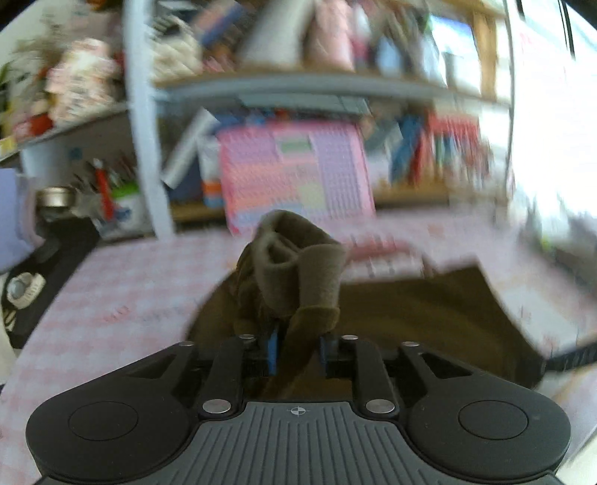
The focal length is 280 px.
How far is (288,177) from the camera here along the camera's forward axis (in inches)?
21.67

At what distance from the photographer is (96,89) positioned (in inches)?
14.73

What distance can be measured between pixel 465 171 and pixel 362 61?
1.378 ft

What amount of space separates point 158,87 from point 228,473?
0.606 metres

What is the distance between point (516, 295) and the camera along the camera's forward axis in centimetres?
33.4

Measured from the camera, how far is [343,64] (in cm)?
45.8

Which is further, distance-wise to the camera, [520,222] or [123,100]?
[520,222]

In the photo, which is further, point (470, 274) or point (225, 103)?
point (225, 103)

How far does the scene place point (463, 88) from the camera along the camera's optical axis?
0.508 metres

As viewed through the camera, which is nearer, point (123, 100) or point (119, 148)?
point (123, 100)

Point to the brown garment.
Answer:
(294, 269)

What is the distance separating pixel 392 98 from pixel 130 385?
82.9cm

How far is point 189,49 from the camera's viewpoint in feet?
1.310

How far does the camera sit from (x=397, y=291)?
13.02 inches

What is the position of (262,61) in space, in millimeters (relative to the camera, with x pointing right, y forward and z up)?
(-68, 426, 368)

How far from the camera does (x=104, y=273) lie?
432mm

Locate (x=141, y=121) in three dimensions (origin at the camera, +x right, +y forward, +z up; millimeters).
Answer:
(-303, 428, 262)

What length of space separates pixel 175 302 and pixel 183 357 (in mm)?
312
